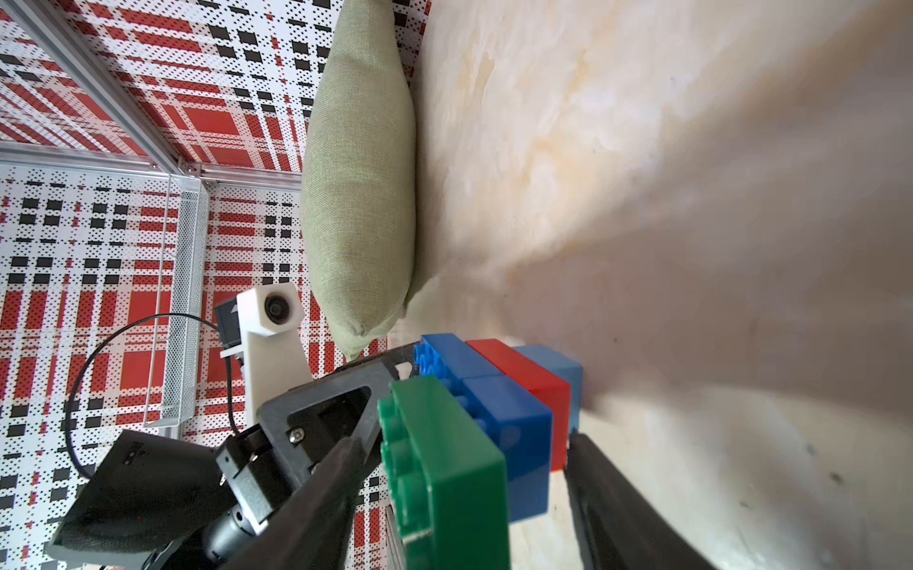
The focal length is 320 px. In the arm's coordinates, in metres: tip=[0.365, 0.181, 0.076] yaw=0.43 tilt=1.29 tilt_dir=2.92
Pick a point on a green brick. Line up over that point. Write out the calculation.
Green brick: pixel (445, 469)
Spot straight below the gripper: (637, 439)
Offset right in the image ~ 0.027 m (measured parallel to the ground, though from here the point appears left of the landing spot)
Offset up in the image ~ 0.009 m (measured parallel to the ground, though from here the point appears below the landing spot)
Image right, in the arm's axes = (cos(yaw), sin(yaw)) = (cos(0.43), sin(0.43)) = (0.909, 0.417)
Image up, in the arm's axes = (-sin(yaw), cos(yaw)) = (-0.417, 0.909)
Move = offset right * image right + offset up * image up = 0.027 * (0.909, 0.417) + 0.009 * (-0.417, 0.909) = (0.021, 0.019) m
Target = tip + move = (0.365, 0.181) + (0.021, 0.019) = (0.386, 0.200) m
Length of the move = sqrt(0.021**2 + 0.019**2) = 0.028 m
Lined up before moving (within 0.02 m)? 0.028 >= 0.02, so no
